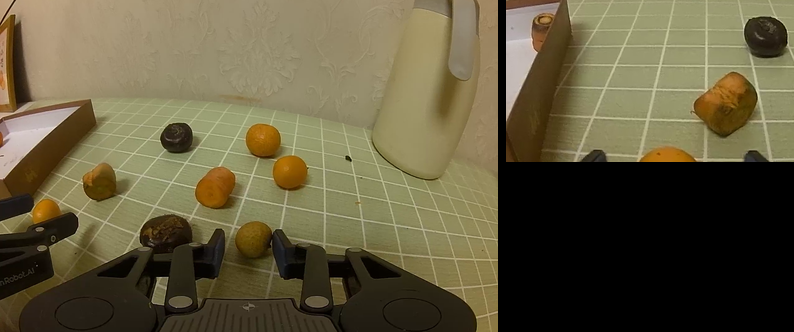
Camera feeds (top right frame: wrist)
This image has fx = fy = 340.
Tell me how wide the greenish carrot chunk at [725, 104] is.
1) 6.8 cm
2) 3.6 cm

2

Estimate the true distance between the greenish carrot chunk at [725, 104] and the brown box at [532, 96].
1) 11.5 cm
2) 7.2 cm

1

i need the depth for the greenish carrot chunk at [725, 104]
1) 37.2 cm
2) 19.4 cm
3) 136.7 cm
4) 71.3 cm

2

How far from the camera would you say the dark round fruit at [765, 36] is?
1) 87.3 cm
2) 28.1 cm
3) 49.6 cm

2

